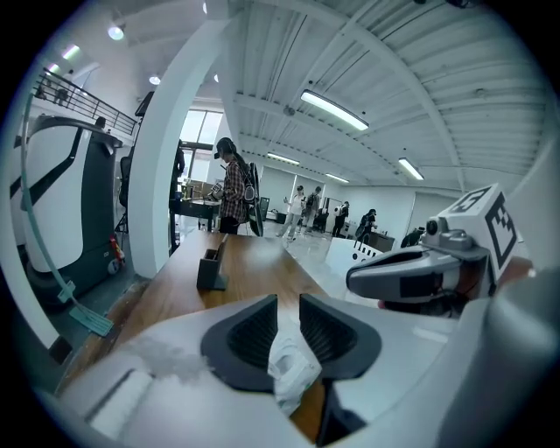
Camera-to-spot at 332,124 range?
The camera is 2.2m from the spot at 332,124.
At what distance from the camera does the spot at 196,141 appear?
4.7m, roughly.
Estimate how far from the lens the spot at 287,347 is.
Close to 0.2m.
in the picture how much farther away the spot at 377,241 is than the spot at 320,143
The gap is 0.7m.
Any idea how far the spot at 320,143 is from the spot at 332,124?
My estimate is 1.0m.
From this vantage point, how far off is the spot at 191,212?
Roughly 1.2m from the viewpoint.
